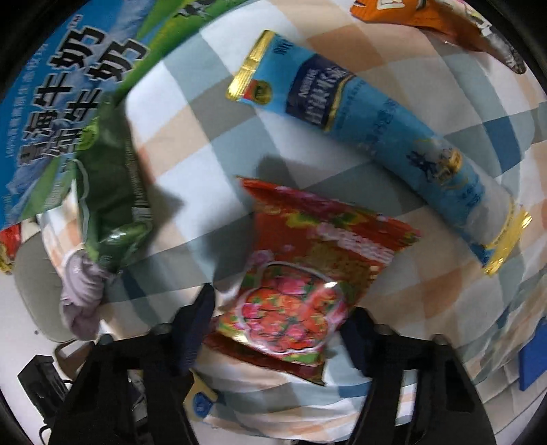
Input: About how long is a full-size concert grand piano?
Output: About 2.7 metres.
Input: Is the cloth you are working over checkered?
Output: Yes, the cloth has a checkered pattern.
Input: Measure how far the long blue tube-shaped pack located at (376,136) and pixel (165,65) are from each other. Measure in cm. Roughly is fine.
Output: 14 centimetres
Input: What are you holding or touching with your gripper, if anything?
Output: A shiny red wrapped item is between my fingertips, but I can't tell if I'm gripping it yet.
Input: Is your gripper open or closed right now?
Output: At least partly open.
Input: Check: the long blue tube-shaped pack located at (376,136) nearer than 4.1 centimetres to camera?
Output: nope
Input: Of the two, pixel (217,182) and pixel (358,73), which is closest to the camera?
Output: pixel (358,73)
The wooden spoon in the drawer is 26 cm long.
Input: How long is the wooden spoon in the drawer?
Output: The wooden spoon is 26 cm long.
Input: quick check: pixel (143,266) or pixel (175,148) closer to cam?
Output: pixel (175,148)
